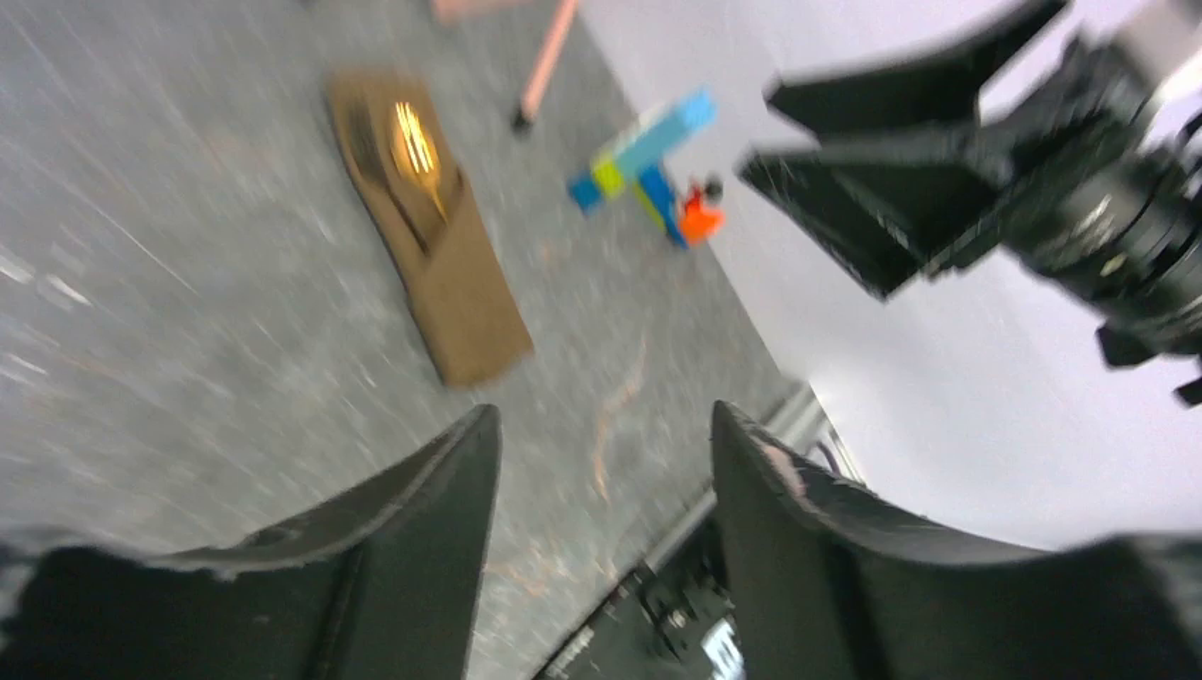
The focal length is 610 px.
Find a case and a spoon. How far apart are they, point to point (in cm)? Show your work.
Case: at (451, 271), depth ≈ 44.1 cm
Spoon: at (414, 139), depth ≈ 45.9 cm
Offset across the image ≈ 10.7 cm
Depth offset = 45.9 − 44.1 = 1.8 cm
Distance = √(offset across the image² + depth offset²) = √(10.7² + 1.8²) = 10.9 cm
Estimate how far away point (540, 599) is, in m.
0.43
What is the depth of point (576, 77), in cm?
68.2
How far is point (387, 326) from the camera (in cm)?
42.4
